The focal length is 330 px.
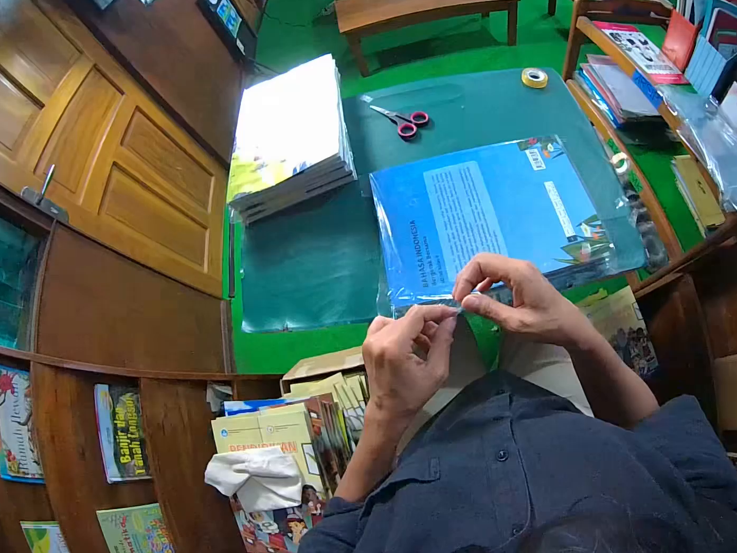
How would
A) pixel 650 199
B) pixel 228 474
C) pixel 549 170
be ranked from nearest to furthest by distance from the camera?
1. pixel 549 170
2. pixel 228 474
3. pixel 650 199

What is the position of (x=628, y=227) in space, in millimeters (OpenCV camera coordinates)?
(355, -64, 336)

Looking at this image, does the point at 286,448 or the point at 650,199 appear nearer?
the point at 286,448

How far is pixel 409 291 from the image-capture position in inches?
15.51

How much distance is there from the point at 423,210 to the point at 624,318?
780mm

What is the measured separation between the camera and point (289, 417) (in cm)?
51.8

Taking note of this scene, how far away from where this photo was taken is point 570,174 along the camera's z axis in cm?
37.8

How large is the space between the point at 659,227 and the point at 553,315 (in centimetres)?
72.3

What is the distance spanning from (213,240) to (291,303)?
111.2 cm

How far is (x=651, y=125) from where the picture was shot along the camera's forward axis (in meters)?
0.636

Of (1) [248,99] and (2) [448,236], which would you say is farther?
(1) [248,99]

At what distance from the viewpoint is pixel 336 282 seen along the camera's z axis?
1.470ft

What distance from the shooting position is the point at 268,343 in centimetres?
130.4

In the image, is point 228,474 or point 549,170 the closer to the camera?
point 549,170

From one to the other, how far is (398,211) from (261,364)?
3.506 feet

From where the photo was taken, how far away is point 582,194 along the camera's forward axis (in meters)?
0.362

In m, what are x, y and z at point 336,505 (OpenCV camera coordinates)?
(-0.042, 0.274, 0.318)

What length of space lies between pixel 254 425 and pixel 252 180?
1.395 ft

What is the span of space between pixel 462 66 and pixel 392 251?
1.597 meters

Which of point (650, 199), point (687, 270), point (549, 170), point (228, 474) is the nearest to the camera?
point (549, 170)

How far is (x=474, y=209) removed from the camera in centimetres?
40.8

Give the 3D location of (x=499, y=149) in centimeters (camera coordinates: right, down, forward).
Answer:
(18.8, -18.4, 42.0)

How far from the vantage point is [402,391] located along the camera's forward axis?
28.0 cm
